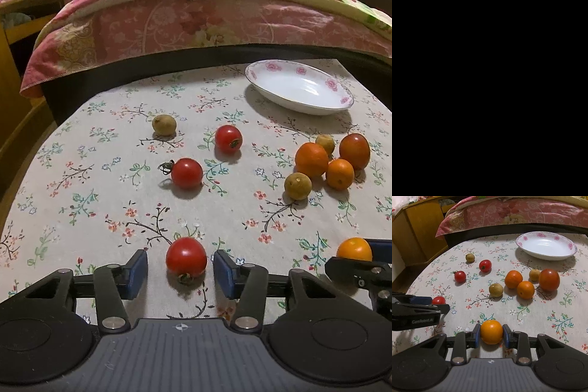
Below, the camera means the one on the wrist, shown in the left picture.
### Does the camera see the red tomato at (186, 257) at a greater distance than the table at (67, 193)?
no

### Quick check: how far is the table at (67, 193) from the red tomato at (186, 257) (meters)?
0.155 m

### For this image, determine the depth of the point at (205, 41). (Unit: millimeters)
345 mm

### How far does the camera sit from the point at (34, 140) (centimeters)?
72.6 cm

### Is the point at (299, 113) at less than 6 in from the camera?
no

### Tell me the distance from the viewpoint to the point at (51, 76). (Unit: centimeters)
31.4 cm

